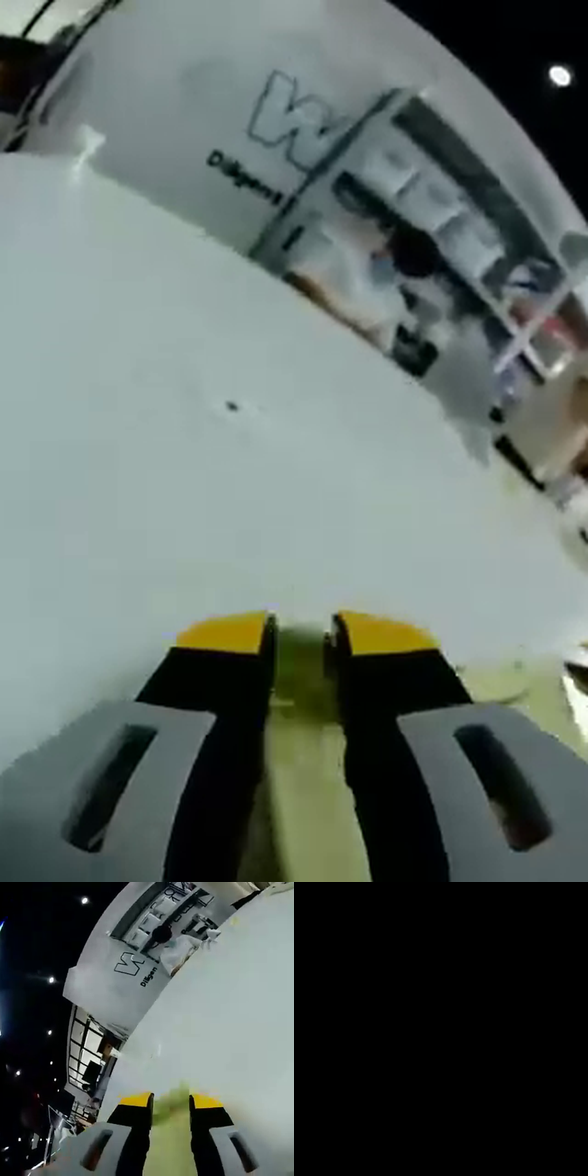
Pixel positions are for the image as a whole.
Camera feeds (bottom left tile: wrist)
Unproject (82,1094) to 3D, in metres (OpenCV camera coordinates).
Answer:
(-3.349, 3.122, 5.254)

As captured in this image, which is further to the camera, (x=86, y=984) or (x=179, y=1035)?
(x=86, y=984)

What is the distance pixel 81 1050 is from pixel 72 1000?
7.809 feet

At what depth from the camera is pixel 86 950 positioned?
85.97 inches

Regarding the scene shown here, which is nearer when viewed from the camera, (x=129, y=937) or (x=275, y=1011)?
(x=275, y=1011)

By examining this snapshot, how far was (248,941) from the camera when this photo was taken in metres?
0.174

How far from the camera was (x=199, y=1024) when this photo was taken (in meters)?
0.210

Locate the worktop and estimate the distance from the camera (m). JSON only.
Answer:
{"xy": [258, 1016], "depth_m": 0.101}

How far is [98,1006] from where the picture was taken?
2.722 meters

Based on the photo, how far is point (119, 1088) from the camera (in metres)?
0.512

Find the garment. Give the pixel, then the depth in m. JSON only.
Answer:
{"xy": [169, 1145], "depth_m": 0.110}

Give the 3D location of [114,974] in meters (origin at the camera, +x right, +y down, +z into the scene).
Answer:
(-0.695, -1.114, 2.457)

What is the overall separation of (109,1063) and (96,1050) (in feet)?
7.307

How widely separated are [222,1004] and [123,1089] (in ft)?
1.375

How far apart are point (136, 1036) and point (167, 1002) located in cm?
32.7

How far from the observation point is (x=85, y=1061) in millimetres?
4678

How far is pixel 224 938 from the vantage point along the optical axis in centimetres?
31.4

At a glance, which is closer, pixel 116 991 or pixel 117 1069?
pixel 117 1069

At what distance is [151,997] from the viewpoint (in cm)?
262.5
